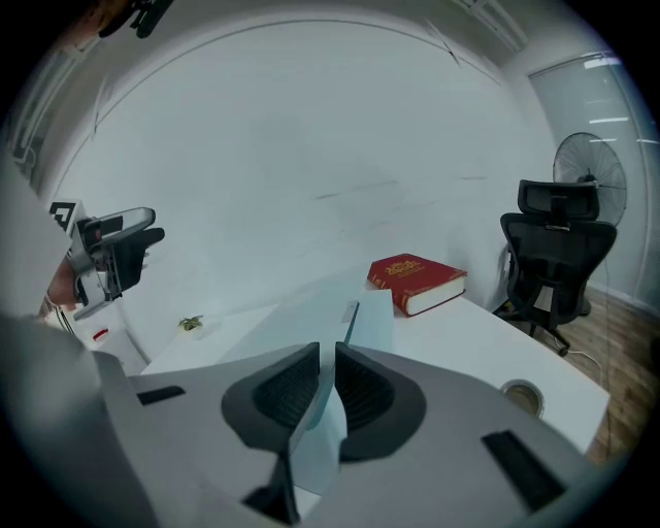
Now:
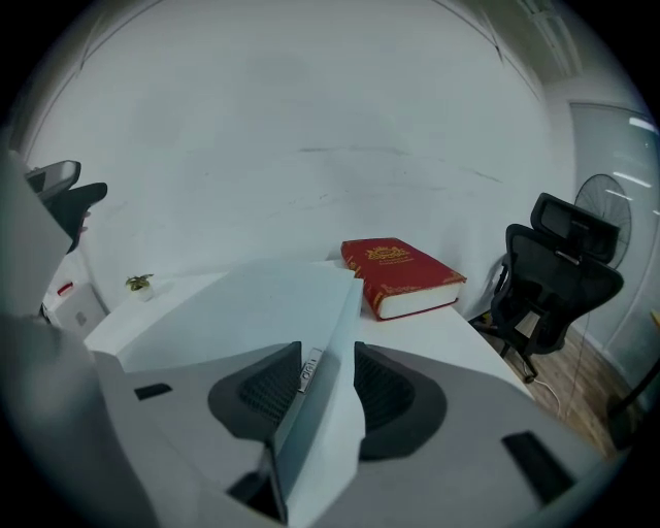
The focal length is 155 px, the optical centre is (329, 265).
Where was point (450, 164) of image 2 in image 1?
[437, 179]
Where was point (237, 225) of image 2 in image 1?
[274, 265]
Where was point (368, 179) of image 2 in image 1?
[374, 211]
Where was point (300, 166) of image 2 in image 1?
[319, 211]
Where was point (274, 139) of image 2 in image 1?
[295, 192]
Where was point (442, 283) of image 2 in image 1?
[449, 279]
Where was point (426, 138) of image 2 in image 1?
[412, 164]
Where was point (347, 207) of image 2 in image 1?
[361, 236]
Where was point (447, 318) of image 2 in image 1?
[461, 307]
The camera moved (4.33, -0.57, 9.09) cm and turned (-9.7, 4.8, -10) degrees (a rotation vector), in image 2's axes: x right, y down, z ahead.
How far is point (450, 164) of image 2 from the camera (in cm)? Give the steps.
Match in image 1: (437, 179)
Lens distortion: too large to triangulate
Depth by eye ~ 42.8 cm
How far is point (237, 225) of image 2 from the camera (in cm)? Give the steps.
Match in image 1: (274, 265)
Lens distortion: too large to triangulate
Depth by eye ~ 40.5 cm
